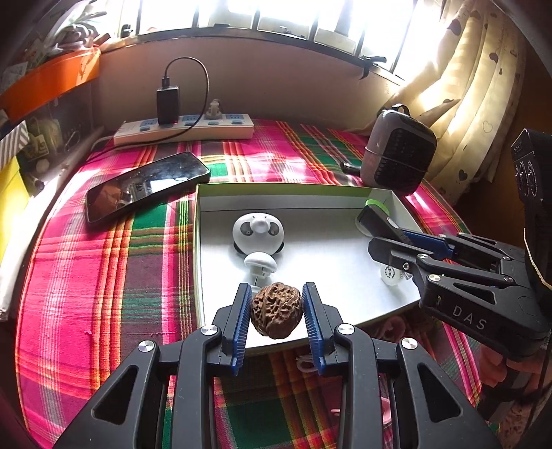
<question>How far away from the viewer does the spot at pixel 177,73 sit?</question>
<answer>Approx. 33.2cm.</answer>
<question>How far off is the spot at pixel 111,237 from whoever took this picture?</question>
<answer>Approx. 16.5cm.</answer>
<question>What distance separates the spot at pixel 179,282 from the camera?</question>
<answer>Approx. 15.7cm.</answer>
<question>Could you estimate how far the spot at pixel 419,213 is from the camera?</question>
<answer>Approx. 30.4cm.</answer>
